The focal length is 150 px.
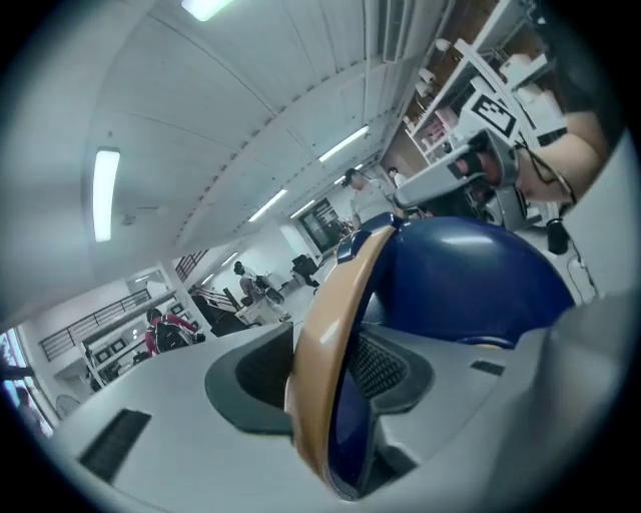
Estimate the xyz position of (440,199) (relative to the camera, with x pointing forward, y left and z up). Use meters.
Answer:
(0.137, -0.135, 0.058)

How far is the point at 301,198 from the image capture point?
5.315 meters

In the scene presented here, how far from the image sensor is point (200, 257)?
15.284ft

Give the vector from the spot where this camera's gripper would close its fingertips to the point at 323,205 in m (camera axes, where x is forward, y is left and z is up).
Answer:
(5.290, -0.137, 1.724)

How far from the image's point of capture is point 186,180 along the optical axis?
1.583 m

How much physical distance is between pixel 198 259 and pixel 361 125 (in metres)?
6.570

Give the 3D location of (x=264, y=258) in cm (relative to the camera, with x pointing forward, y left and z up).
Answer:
(529.9, 196.5, -24.2)

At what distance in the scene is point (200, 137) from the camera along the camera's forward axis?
1.191 metres

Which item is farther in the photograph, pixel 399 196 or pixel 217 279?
pixel 217 279

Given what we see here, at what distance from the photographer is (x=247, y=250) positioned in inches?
205.46

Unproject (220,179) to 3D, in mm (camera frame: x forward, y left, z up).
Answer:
(2032, 1567, 1144)

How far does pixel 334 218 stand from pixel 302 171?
2.184 meters

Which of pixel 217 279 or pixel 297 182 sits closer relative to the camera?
pixel 297 182

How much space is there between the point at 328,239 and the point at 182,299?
4691 millimetres

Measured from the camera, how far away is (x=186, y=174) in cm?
149.6

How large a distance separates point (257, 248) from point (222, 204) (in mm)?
2639

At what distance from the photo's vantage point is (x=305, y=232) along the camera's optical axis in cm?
563.2

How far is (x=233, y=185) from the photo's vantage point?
2.473 meters

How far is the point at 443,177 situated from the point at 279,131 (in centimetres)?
243.8

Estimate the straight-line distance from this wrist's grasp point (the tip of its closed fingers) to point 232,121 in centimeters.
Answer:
221.3

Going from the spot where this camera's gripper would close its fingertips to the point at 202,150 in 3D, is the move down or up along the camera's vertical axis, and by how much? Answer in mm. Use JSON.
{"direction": "up", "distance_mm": 1290}

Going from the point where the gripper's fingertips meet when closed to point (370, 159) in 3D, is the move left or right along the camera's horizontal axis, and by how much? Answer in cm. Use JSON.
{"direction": "right", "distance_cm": 195.3}

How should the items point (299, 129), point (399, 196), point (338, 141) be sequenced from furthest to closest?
point (338, 141) > point (299, 129) > point (399, 196)

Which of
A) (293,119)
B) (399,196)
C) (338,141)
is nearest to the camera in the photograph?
(399,196)

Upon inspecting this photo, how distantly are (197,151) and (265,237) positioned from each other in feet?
12.864

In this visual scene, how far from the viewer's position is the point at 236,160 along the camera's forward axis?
75.03 inches

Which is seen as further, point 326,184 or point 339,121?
point 326,184
